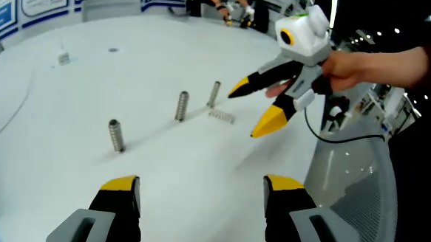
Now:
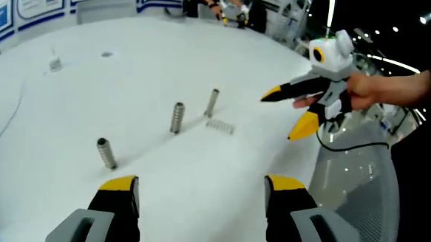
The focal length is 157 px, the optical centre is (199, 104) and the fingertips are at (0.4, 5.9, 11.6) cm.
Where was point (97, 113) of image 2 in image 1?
[105, 101]
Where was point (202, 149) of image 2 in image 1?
[205, 136]
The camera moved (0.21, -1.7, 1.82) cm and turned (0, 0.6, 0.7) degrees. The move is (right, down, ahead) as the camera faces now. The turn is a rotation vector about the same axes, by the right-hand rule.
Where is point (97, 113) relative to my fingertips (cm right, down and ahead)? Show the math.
Match in image 1: (105, 101)
Lens distortion: too large to triangulate
Depth ~ 23.6 cm
Right of the camera ~ -17.9 cm
Down from the camera ~ 1.5 cm
Offset = (right, down, depth) - fingertips = (-17.9, 1.5, 23.6) - (0.4, 5.9, 11.6) = (-18.3, -4.4, 12.0) cm
If I closed now, would that point be between the fingertips? no
